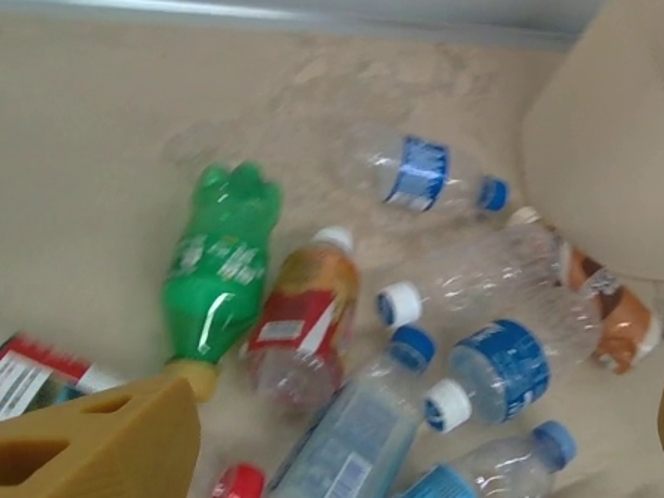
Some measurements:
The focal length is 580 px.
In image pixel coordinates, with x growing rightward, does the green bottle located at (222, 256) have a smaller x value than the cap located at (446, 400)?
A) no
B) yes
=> B
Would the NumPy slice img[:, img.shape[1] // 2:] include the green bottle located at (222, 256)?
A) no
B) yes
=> A
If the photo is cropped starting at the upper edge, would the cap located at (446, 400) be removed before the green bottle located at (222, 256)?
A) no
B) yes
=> A
